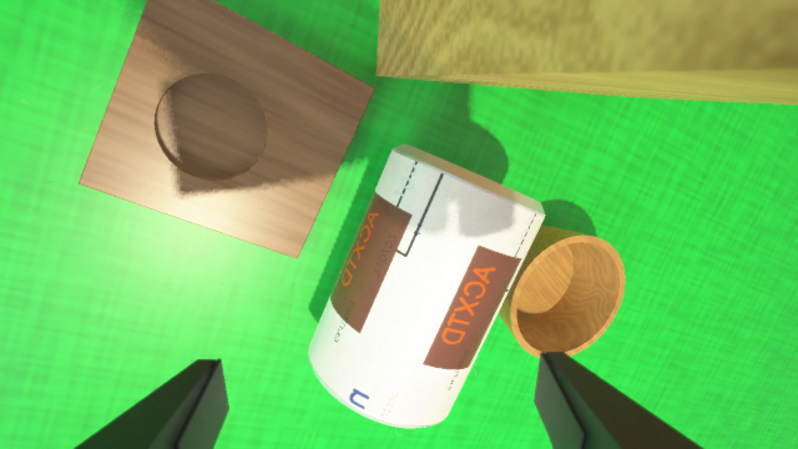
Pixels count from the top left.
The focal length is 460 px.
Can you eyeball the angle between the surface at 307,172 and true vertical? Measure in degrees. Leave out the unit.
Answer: 90
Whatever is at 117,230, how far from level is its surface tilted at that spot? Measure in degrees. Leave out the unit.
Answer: 0
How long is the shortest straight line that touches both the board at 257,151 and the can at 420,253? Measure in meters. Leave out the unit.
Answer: 0.020
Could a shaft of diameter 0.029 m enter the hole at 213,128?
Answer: yes
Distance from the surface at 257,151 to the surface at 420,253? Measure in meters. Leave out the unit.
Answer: 0.090
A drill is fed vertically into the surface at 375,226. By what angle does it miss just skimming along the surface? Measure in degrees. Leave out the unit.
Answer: 13
